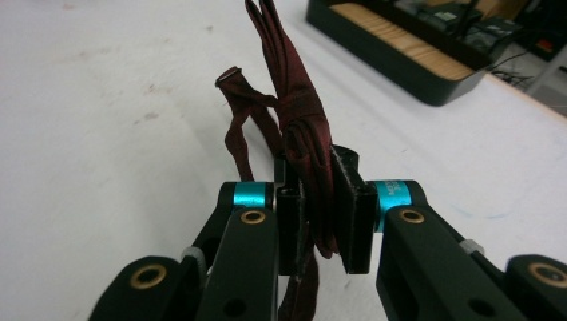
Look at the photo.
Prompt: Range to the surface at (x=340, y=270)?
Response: 0.150 m.

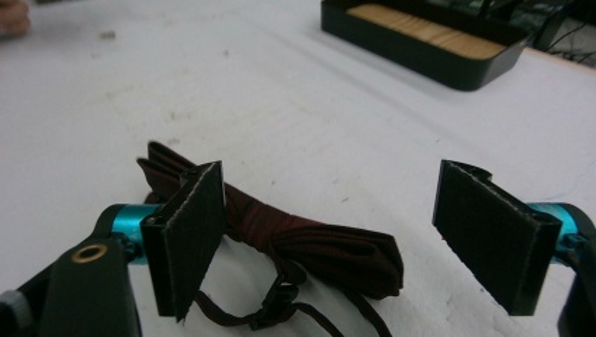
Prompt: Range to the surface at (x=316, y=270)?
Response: 0.128 m.

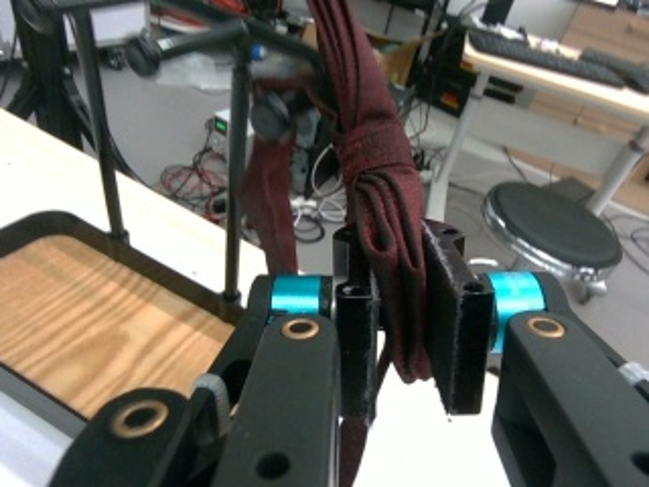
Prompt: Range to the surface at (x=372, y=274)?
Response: 0.093 m.

